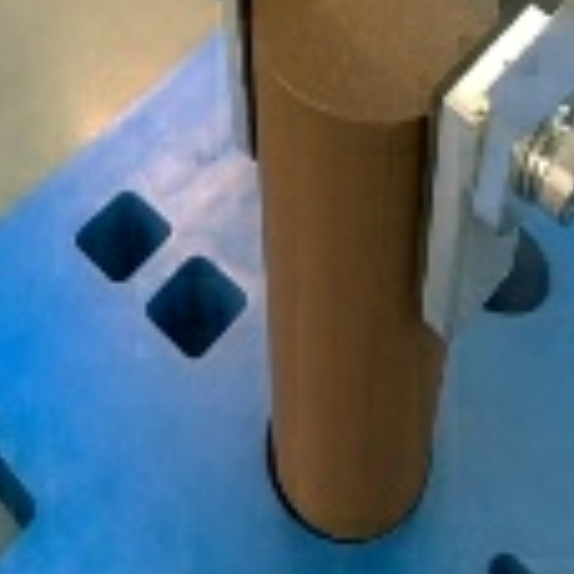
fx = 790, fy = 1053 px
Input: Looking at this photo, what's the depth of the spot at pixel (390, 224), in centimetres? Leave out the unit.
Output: 12
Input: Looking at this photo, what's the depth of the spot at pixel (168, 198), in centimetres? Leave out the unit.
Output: 25
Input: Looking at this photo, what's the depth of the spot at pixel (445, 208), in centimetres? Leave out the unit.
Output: 12
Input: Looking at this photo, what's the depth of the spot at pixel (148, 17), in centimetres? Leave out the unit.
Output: 39
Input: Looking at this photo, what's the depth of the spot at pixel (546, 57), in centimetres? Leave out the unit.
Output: 10
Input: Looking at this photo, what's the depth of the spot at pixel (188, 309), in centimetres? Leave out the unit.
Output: 25
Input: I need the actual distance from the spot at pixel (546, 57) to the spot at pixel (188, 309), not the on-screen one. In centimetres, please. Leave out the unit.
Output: 16
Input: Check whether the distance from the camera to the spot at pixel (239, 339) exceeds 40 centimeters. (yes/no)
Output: No
